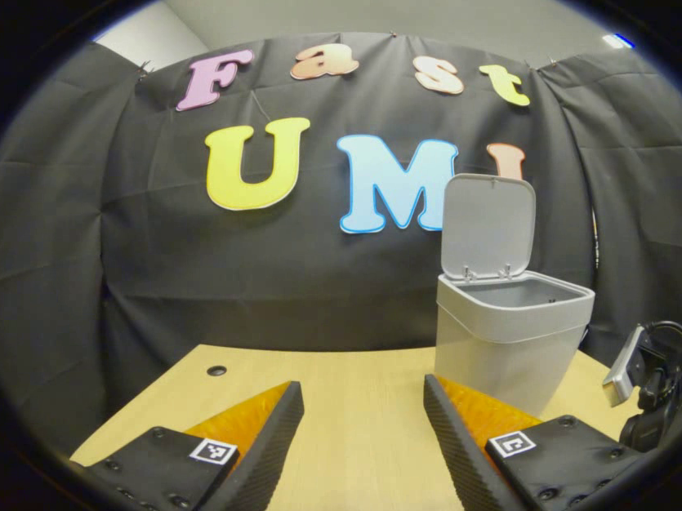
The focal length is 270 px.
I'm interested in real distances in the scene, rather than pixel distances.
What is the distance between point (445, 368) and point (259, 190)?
71.5cm

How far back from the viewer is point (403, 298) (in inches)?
29.93

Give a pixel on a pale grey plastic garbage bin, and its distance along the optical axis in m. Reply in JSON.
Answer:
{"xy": [505, 339], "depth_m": 0.268}

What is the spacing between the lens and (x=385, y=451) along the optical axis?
13.03 inches

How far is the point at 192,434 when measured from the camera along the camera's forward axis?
0.07m

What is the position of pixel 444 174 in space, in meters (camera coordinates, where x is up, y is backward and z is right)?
(0.290, -0.725, 0.315)

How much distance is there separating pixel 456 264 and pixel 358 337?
0.45 meters

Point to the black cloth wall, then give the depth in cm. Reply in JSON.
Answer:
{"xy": [161, 253], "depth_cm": 76.1}

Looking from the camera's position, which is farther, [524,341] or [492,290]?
[492,290]

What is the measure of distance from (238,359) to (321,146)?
0.78 meters

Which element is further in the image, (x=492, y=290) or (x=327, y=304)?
(x=327, y=304)

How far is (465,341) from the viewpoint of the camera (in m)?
0.34

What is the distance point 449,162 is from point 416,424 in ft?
2.65

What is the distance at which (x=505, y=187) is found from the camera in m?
0.43

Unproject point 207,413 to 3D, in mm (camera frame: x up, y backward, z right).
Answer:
(-392, -424, -309)

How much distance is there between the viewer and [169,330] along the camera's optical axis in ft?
2.59

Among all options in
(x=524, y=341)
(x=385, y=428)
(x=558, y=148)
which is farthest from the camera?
(x=558, y=148)

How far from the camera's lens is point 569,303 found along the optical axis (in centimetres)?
25.6

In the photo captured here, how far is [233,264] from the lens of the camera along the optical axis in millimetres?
760
